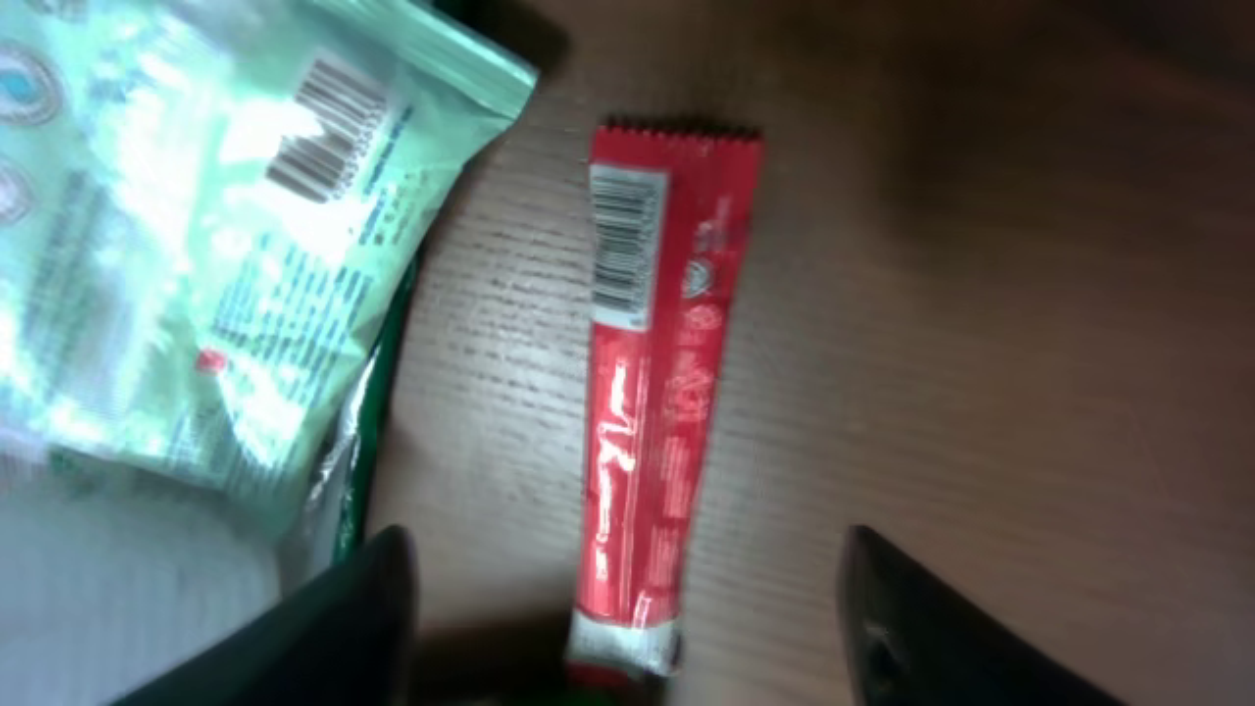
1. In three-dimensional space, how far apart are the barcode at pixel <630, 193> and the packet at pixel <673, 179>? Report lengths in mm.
9 millimeters
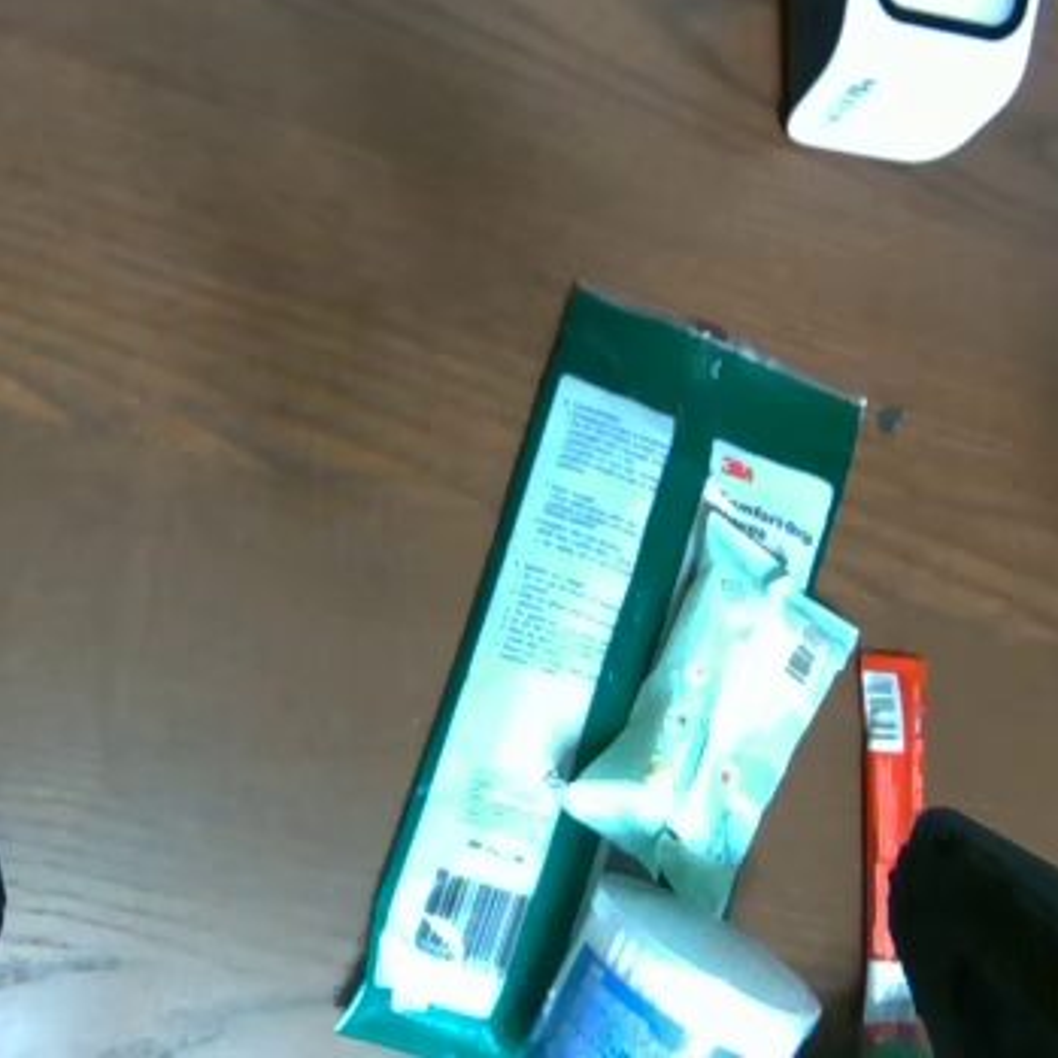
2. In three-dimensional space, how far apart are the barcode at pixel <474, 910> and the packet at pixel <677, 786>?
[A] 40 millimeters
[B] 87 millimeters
B
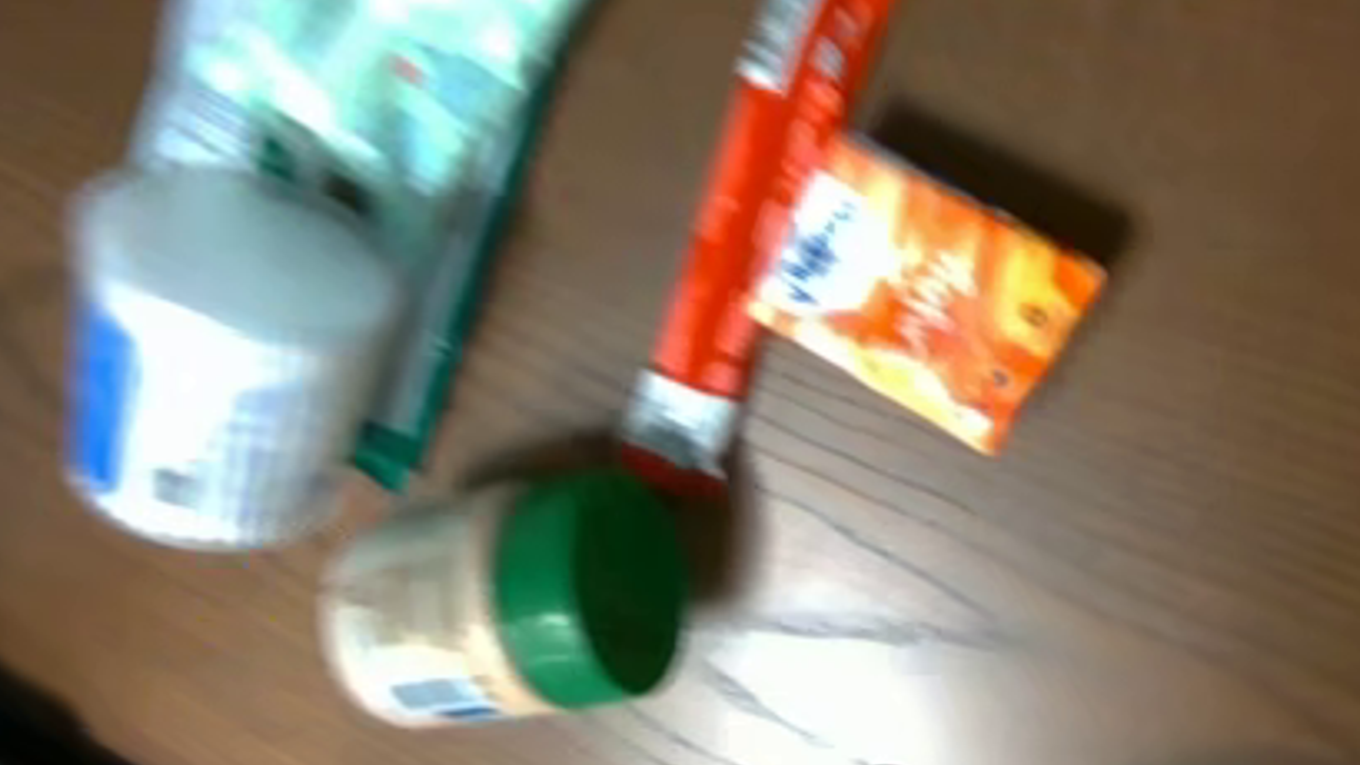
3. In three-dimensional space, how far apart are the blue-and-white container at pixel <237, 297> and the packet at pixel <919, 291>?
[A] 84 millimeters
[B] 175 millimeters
B
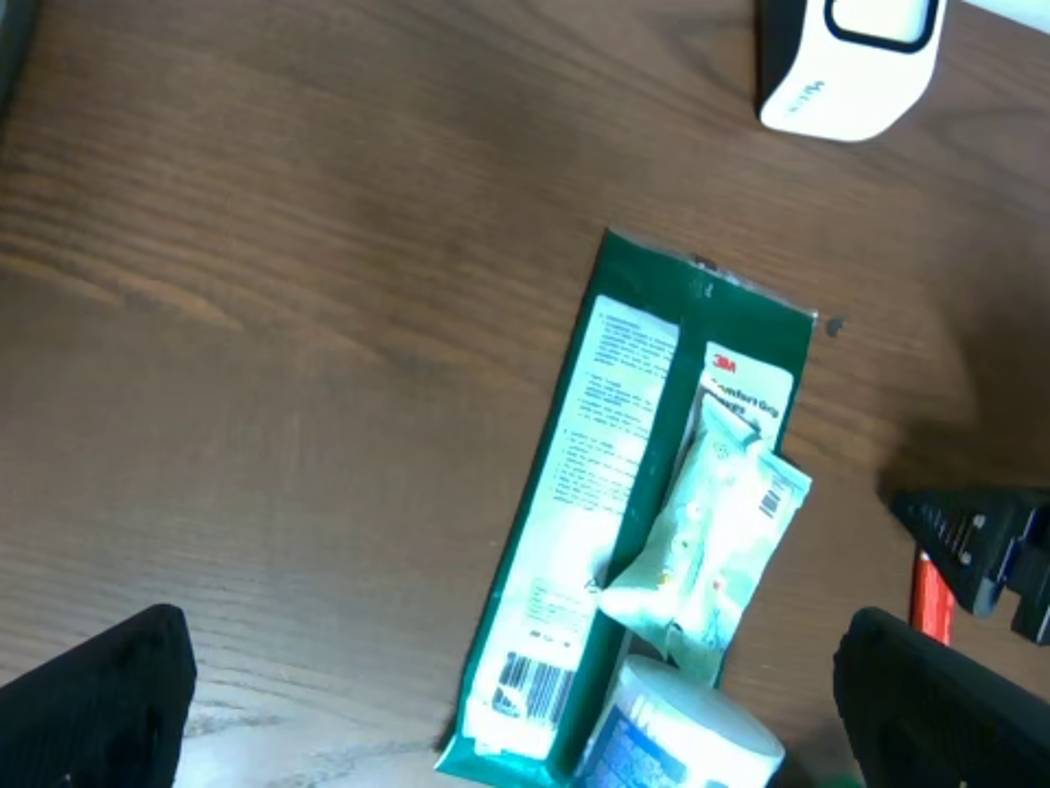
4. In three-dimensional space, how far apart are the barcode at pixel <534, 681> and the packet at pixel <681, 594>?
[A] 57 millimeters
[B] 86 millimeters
B
